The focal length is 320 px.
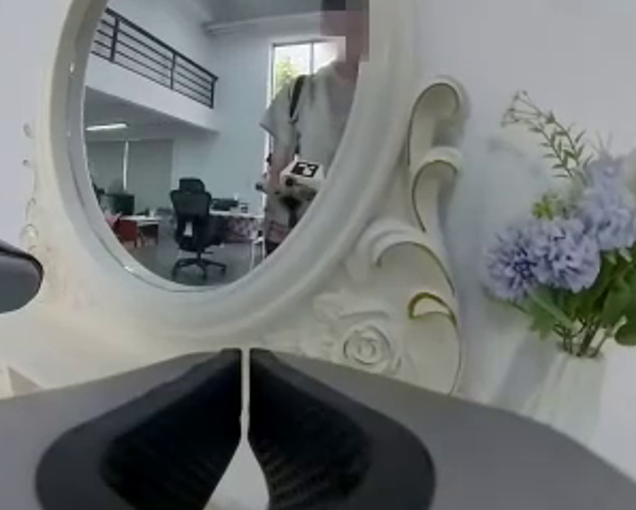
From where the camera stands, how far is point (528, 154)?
25.1 centimetres

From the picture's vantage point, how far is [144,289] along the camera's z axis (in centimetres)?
36.8

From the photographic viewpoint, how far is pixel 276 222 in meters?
0.328

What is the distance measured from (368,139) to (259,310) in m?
0.187

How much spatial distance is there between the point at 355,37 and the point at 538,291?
261 mm

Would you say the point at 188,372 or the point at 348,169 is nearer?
the point at 188,372

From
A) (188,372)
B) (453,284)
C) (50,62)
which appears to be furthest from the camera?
(50,62)

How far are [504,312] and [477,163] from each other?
13.0 centimetres

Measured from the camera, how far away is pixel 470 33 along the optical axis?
0.239 metres

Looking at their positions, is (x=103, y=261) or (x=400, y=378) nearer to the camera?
(x=400, y=378)

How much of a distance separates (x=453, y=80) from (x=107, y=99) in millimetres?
473

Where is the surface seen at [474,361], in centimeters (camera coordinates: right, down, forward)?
(14.3, 9.8, 29.0)

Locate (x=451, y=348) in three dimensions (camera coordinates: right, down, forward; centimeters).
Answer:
(11.6, 8.2, 28.0)

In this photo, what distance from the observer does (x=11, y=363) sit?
11.13 inches

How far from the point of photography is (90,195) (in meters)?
0.409

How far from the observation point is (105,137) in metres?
0.399

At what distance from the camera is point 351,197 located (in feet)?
0.887

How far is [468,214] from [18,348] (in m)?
0.539

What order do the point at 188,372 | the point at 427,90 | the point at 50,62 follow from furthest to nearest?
1. the point at 50,62
2. the point at 427,90
3. the point at 188,372

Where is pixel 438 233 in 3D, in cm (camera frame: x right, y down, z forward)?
(10.2, -1.6, 27.2)

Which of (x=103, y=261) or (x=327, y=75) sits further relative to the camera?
(x=103, y=261)

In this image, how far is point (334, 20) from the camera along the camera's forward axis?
0.899ft

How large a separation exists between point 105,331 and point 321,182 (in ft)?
1.209
